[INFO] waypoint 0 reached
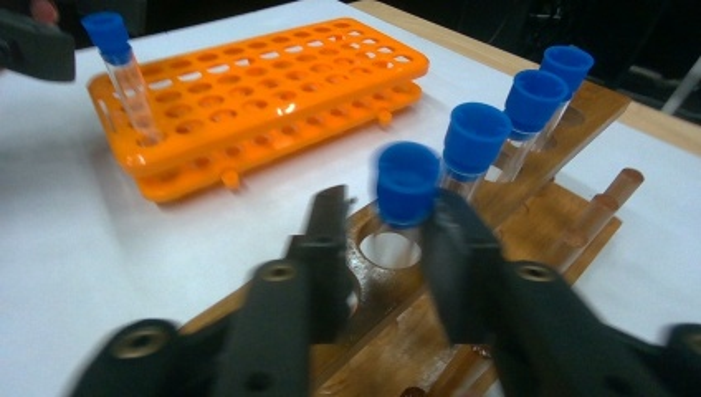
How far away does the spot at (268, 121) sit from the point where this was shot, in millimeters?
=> 237 millimetres
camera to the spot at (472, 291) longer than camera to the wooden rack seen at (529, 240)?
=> nope
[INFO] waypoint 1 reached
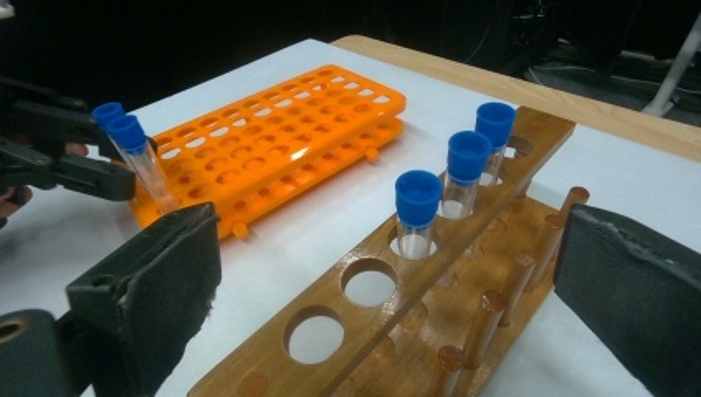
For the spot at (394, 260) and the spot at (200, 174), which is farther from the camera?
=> the spot at (200, 174)
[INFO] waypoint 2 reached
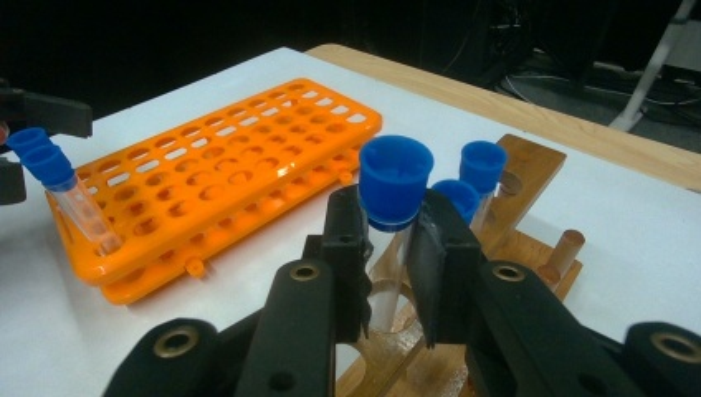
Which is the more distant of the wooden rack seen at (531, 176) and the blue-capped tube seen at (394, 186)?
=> the wooden rack
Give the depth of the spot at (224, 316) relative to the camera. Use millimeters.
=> 230 millimetres
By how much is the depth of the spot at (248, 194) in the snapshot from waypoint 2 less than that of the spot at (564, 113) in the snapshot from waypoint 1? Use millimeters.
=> 162 millimetres
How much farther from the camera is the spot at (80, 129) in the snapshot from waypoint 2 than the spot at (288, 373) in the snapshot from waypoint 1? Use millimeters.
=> 140 millimetres
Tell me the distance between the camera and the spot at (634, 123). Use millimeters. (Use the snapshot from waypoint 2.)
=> 1416 millimetres
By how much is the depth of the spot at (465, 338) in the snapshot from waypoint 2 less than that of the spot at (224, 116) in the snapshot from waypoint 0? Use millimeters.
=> 165 millimetres
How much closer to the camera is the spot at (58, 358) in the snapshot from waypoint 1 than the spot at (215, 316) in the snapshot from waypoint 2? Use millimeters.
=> 181 millimetres
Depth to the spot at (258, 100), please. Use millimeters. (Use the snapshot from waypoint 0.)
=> 249 millimetres
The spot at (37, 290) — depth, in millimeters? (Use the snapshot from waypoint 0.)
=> 197 millimetres
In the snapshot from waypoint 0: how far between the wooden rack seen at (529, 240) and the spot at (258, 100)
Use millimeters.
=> 196 millimetres
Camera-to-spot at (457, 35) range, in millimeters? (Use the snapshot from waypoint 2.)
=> 1440 millimetres
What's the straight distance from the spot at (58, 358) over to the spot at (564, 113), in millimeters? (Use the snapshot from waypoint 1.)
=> 475 millimetres
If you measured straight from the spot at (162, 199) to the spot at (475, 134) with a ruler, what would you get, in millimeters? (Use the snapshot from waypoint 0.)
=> 200 millimetres
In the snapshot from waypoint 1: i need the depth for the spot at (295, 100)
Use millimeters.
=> 348 millimetres
